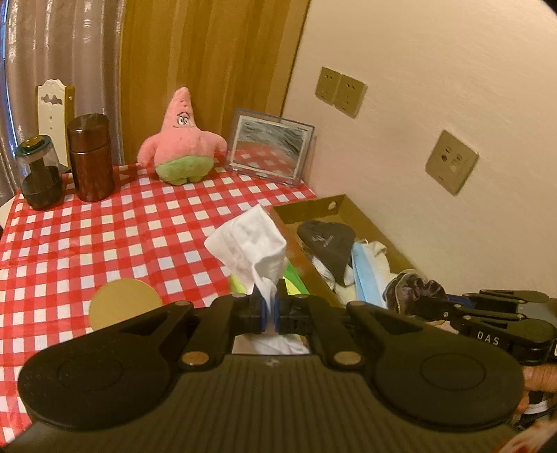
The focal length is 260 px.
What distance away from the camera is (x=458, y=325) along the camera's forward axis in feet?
0.52

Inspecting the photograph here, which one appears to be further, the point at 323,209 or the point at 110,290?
the point at 323,209

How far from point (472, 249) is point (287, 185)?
507mm

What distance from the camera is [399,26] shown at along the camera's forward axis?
372mm

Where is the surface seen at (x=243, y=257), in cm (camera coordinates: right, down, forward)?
(-1.5, 2.0, 14.2)

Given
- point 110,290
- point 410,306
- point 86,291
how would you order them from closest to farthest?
point 410,306, point 110,290, point 86,291

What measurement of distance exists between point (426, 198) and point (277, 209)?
30.9cm

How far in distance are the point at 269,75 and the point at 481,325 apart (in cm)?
78.2

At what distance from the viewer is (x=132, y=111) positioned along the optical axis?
22.83 inches

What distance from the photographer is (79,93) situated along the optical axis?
101.3cm

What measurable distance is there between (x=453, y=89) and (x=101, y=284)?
719mm

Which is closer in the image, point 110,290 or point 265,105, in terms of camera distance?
point 110,290

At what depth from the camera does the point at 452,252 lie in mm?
398

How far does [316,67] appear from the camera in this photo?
2.049 feet

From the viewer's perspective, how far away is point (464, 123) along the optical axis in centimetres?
32.9

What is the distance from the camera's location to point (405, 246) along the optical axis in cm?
50.0

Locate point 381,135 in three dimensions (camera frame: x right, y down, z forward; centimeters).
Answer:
(23.6, -18.4, 50.6)

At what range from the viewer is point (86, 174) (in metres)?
0.48

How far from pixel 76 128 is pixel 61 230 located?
22.9 centimetres

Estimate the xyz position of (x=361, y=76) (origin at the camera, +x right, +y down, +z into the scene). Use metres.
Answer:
(0.206, -0.331, 0.507)

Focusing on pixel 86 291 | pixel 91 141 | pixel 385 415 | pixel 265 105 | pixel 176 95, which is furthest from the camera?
pixel 265 105

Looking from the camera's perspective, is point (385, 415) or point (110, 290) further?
point (110, 290)

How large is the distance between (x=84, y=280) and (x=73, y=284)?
0.03 m
